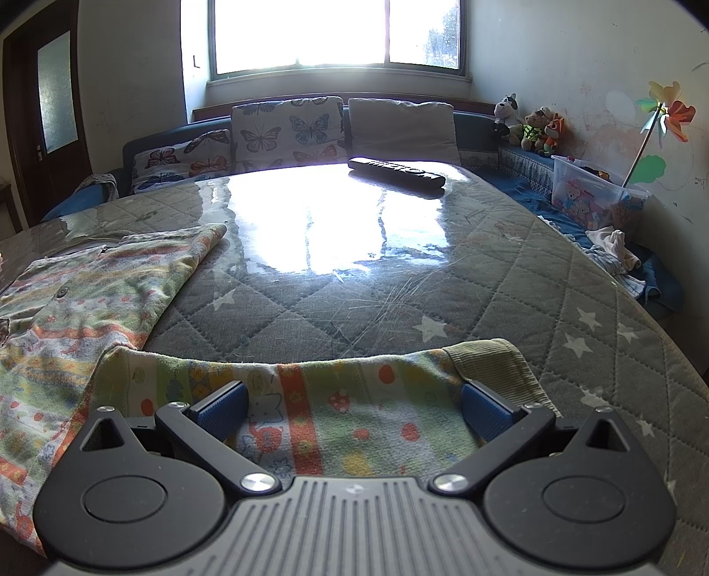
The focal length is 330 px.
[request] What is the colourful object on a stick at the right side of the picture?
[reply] It is a toy pinwheel.
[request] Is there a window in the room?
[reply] Yes, there is a bright window at the back of the room.
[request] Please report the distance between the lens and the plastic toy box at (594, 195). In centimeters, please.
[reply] 97 cm
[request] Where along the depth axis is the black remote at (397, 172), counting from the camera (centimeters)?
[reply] 45 cm
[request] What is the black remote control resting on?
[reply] The black remote control is resting on the table with the grey quilted, star-patterned cover.
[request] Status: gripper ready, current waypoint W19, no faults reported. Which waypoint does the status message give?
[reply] The status message gives waypoint W19.
